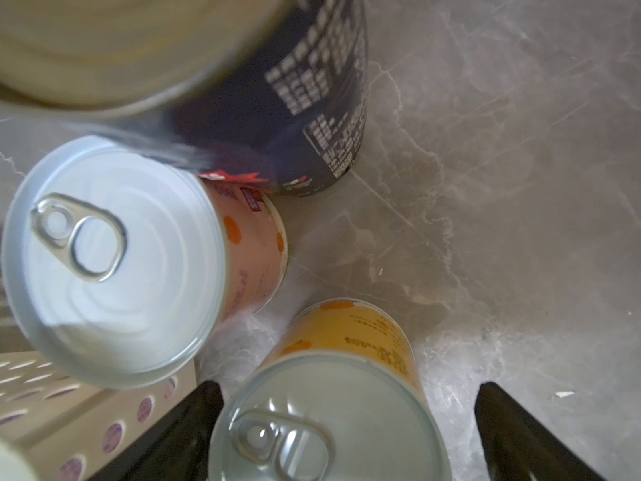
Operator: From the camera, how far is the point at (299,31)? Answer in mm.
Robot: about 44 millimeters
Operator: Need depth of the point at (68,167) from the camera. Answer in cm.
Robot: about 9.7 centimeters
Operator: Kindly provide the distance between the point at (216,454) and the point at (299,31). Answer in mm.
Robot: about 92 millimeters
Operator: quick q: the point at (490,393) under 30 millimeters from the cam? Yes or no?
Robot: no
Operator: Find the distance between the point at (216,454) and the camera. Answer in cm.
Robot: about 7.3 centimeters
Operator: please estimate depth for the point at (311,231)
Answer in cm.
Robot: about 14.6 centimeters
